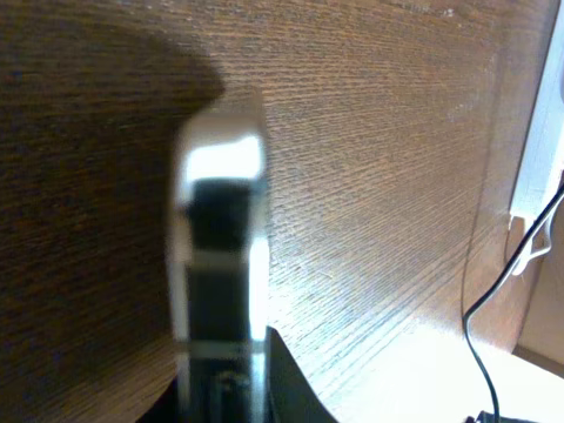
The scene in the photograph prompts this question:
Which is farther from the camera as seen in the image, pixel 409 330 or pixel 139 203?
pixel 409 330

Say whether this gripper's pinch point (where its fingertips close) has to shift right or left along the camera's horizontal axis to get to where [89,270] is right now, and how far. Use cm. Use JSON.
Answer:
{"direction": "left", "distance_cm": 3.1}

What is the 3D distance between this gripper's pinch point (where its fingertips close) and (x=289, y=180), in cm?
5.2

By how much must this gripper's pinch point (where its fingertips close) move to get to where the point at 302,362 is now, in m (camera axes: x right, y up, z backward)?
(0.017, -0.026, -0.058)

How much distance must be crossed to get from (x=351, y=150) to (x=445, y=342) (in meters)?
0.248

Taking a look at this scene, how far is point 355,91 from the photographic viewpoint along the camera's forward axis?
13.5 cm

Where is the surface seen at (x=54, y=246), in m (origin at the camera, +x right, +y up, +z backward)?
(-0.044, -0.007, -0.069)

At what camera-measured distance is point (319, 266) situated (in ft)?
0.474

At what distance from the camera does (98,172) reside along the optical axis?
0.073m

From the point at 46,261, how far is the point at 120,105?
0.034m

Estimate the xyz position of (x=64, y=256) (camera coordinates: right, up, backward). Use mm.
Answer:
(-43, -9, -71)

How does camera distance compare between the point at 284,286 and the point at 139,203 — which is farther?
the point at 284,286

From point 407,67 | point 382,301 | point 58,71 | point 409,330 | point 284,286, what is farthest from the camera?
point 409,330

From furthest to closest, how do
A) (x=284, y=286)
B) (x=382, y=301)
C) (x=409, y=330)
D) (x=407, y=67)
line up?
1. (x=409, y=330)
2. (x=382, y=301)
3. (x=407, y=67)
4. (x=284, y=286)

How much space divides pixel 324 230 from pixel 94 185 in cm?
8.7

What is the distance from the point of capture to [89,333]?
79 millimetres

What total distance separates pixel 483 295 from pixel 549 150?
0.144 meters

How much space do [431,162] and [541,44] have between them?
201mm

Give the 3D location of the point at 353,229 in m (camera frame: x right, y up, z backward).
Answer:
(0.028, -0.007, -0.158)

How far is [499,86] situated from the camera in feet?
0.860

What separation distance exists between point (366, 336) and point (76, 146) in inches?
6.59

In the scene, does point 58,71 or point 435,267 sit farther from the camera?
point 435,267

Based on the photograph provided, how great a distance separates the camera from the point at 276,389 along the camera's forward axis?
0.212 feet

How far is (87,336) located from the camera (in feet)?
0.259

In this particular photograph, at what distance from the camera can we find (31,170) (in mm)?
63

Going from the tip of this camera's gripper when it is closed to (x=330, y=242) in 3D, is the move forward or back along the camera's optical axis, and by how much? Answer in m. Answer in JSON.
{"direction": "forward", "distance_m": 0.053}

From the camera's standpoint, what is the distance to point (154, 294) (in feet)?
0.295
